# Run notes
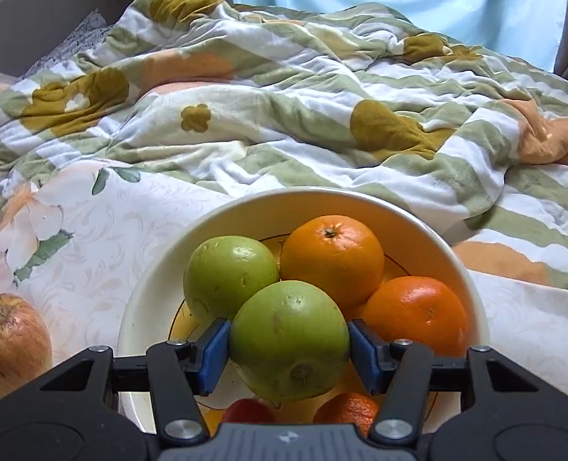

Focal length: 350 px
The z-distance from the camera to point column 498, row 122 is 53 cm.
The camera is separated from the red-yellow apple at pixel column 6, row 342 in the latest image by 16 cm.
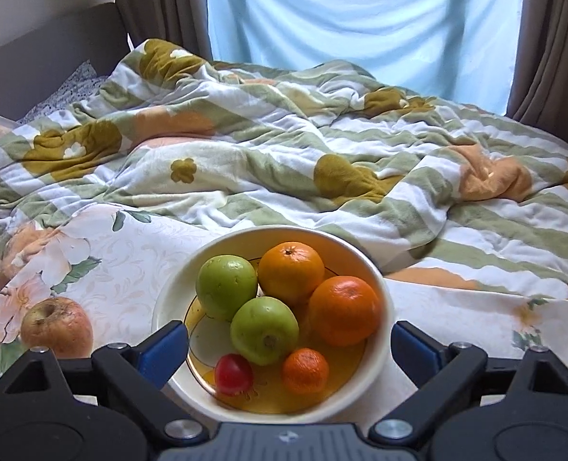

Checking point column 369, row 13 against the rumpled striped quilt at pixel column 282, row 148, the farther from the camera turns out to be point column 369, row 13.
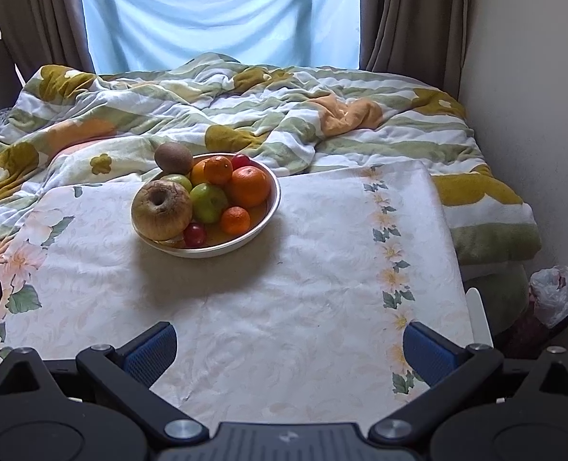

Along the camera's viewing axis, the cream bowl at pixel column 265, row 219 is 42 cm out.
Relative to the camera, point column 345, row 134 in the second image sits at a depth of 94 cm.
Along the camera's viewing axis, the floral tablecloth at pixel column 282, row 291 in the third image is 39 cm out.
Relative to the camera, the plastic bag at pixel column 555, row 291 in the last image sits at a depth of 65 cm.
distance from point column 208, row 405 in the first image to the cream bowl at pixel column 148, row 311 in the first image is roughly 6 cm
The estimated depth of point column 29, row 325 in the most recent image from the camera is 35 cm.
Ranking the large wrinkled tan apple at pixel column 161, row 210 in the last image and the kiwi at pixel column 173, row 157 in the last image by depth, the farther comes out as the kiwi.
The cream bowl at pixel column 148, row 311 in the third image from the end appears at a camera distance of 20 cm.
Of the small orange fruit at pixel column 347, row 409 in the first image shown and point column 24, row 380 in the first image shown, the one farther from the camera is point column 24, row 380 in the first image shown.
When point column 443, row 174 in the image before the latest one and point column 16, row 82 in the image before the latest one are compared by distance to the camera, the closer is point column 443, row 174 in the image before the latest one.
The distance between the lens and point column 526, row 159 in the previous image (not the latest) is 76 cm.
